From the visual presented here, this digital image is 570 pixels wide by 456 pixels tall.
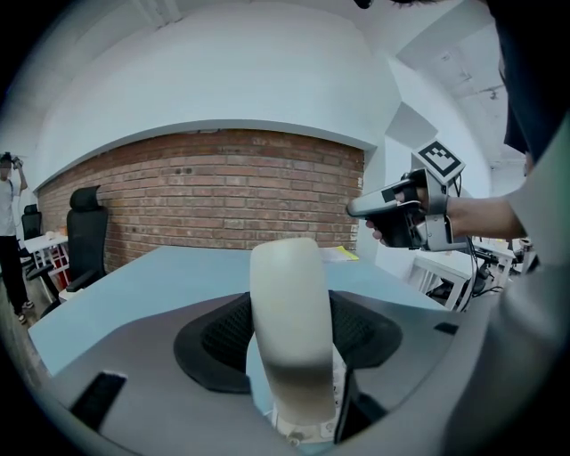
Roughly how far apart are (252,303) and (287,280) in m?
0.032

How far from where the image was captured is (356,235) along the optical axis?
0.861 m

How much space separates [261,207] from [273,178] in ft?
0.582

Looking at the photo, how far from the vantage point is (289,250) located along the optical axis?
86 millimetres

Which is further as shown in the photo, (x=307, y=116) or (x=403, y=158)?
(x=403, y=158)

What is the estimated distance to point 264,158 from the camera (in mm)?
691

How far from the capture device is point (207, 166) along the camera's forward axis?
64.6cm

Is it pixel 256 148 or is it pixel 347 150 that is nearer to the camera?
pixel 256 148

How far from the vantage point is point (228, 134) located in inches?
24.89

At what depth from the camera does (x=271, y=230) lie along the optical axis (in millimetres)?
761

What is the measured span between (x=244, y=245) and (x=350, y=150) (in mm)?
886

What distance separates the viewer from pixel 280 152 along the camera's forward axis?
2.289 ft

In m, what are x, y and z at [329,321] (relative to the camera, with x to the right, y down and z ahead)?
(0.029, 0.064, 0.077)

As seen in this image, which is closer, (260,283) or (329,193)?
(260,283)

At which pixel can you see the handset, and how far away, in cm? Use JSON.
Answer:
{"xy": [290, 329], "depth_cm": 7.1}

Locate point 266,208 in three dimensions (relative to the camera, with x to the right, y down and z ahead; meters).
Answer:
(-0.113, -0.099, 0.738)

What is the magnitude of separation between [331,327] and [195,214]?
0.823 meters

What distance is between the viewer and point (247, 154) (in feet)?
2.204
